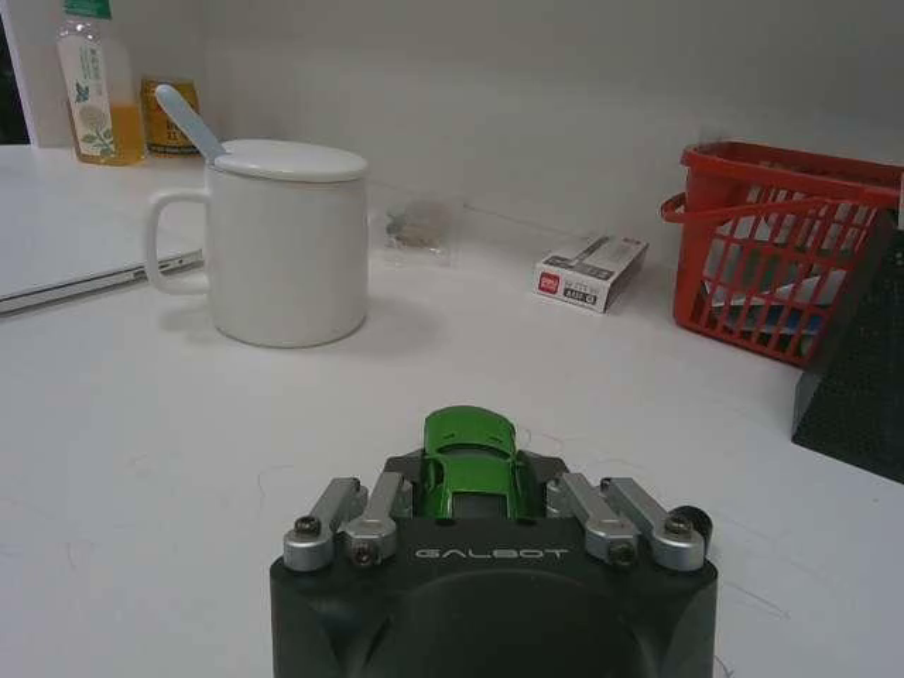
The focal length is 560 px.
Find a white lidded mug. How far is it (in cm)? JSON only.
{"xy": [288, 239], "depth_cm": 27.5}
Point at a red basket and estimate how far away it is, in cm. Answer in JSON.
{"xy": [786, 249], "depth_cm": 32.3}
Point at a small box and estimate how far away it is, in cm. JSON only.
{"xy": [591, 271], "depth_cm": 40.8}
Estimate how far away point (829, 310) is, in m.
0.321
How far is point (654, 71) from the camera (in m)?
0.487
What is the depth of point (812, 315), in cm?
34.0
